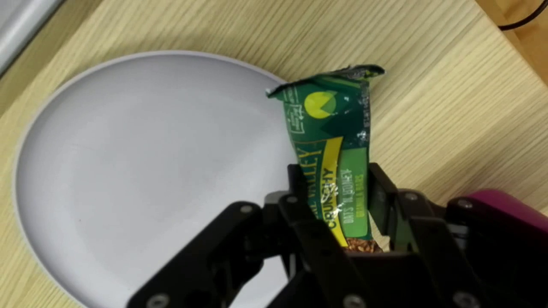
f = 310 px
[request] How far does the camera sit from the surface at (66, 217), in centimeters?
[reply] 25 centimeters from the camera.
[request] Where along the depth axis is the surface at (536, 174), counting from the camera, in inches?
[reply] Roughly 10 inches from the viewpoint.
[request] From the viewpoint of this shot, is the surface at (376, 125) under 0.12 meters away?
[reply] no
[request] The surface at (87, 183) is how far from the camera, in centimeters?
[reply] I'd say 24 centimeters.
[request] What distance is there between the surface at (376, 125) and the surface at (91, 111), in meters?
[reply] Roughly 0.20 meters in a straight line.
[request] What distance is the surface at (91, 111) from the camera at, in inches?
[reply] Approximately 8 inches.
